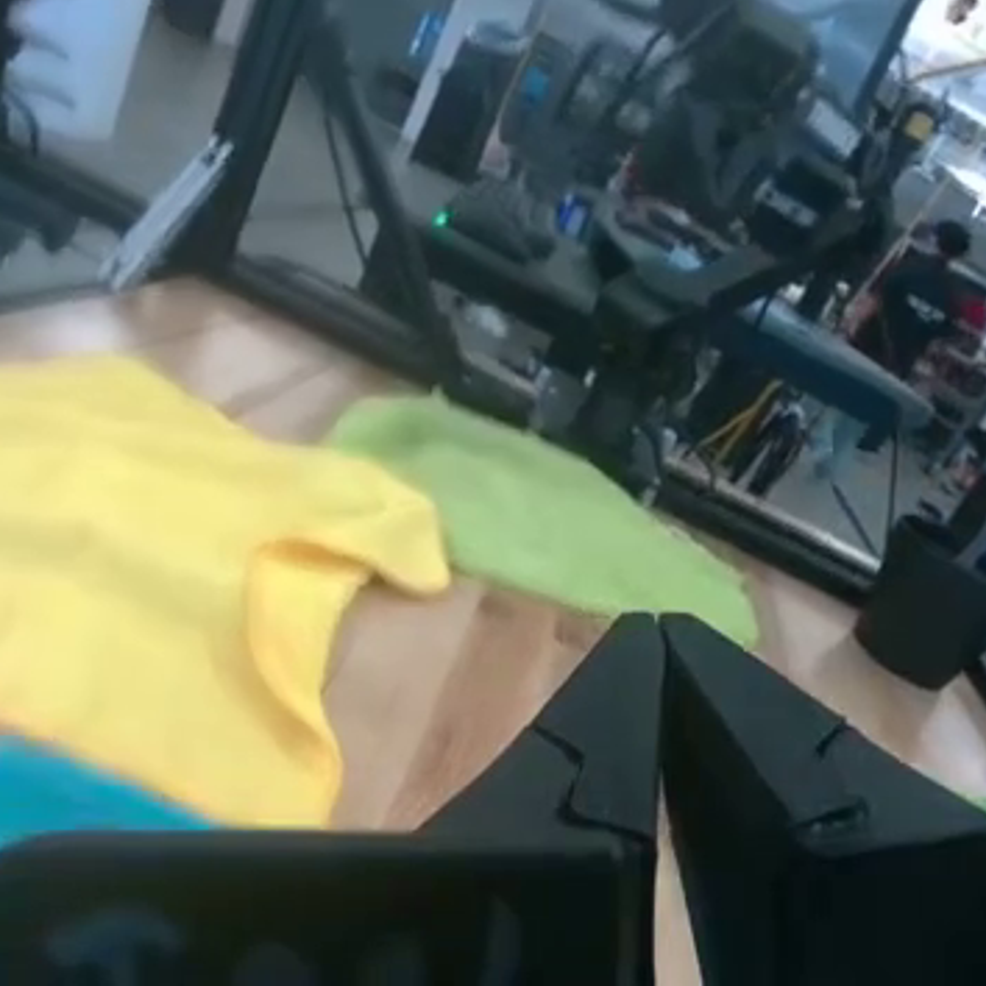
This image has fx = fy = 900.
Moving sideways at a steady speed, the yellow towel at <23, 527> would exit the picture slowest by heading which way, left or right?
right
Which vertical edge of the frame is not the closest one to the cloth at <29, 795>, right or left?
right
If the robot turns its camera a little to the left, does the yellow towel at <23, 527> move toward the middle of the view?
yes
